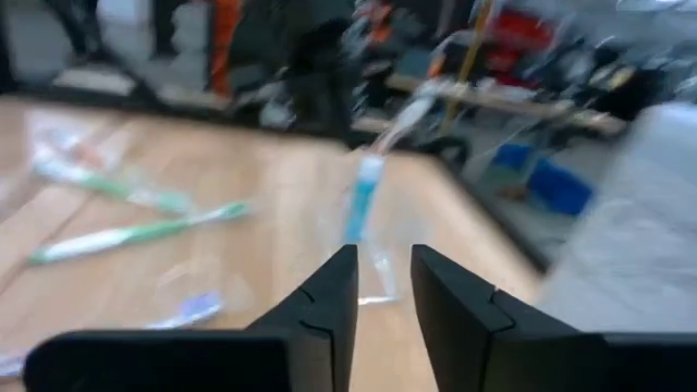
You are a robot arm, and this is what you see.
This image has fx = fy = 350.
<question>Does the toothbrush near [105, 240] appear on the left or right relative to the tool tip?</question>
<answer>Pretty sure it's left.</answer>
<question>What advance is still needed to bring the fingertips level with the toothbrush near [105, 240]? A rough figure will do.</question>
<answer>Around 0.18 meters to go.</answer>
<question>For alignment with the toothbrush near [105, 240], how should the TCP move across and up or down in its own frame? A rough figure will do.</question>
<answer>Move the gripper 0.22 meters to the left and 0.09 meters down.</answer>
